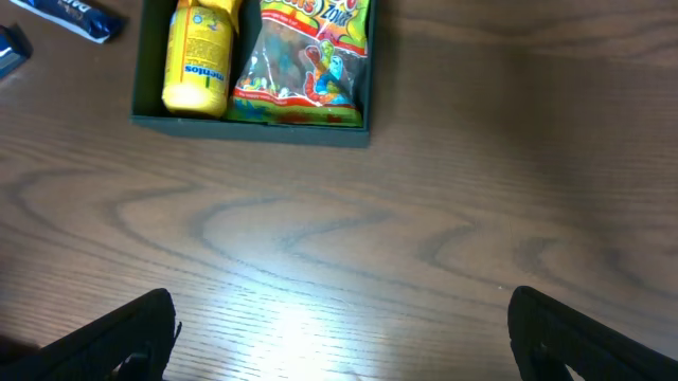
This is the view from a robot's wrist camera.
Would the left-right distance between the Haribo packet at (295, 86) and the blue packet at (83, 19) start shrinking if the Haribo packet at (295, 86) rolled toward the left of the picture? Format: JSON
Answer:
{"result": "yes"}
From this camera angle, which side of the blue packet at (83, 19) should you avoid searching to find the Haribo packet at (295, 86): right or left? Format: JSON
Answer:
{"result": "left"}
